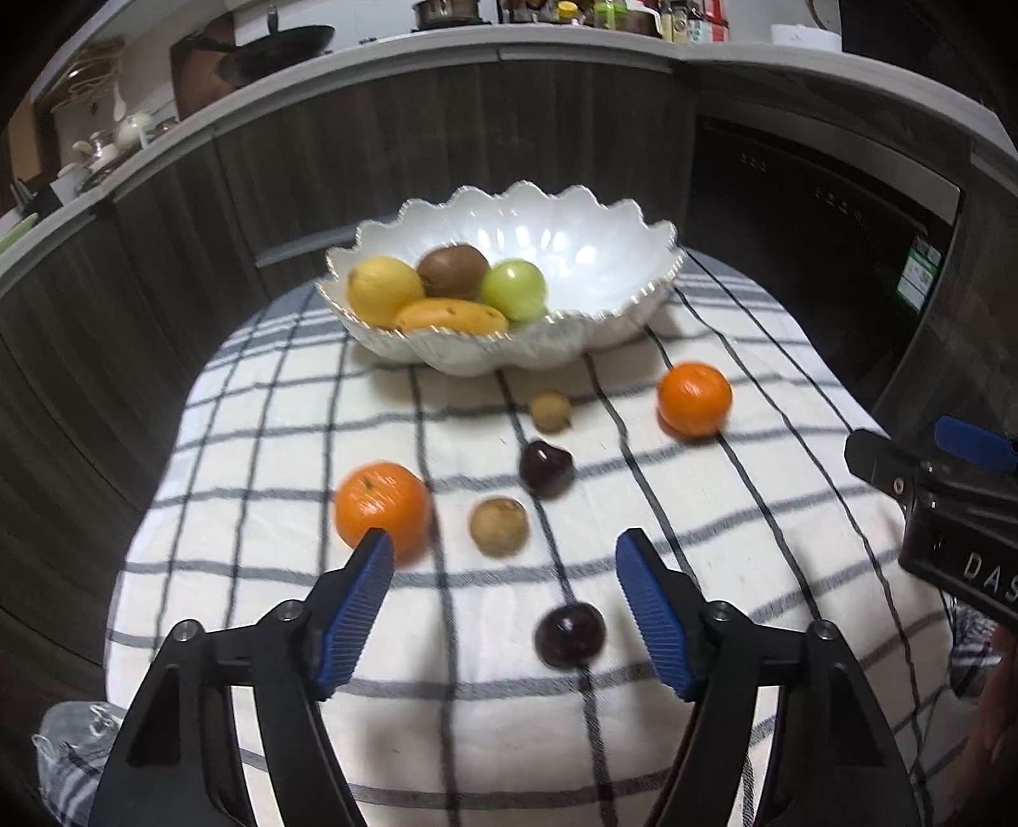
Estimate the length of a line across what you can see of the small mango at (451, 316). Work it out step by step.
Physical span ≈ 7.3 cm
Opposite edges: (397, 314), (506, 318)
Span in the image = √((506 − 397)² + (318 − 314)²) = 109 px
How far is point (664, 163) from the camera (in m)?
0.66
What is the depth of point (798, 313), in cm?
48.4
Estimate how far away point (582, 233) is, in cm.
35.0
